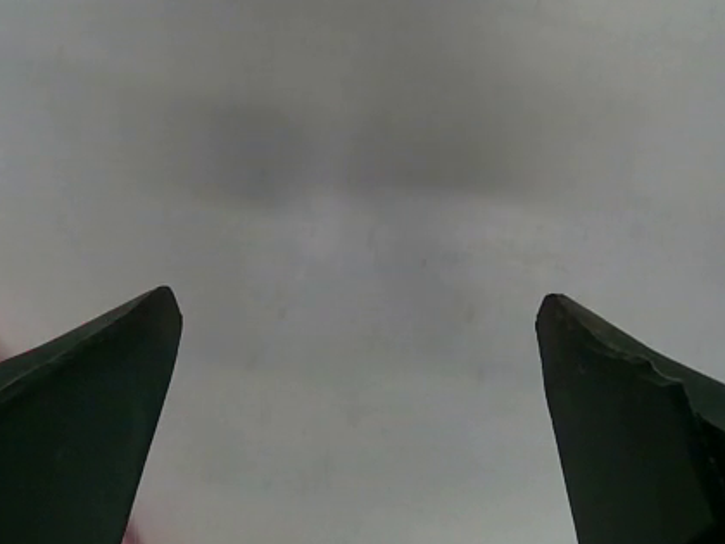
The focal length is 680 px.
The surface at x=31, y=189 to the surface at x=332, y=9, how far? 11.0cm
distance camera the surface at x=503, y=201 20.5cm
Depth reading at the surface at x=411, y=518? 25.6cm
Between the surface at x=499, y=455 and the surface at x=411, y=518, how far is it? 4.3cm
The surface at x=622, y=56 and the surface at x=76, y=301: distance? 18.8cm
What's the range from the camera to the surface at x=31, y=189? 21.4cm
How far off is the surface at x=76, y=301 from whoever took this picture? 22.9cm
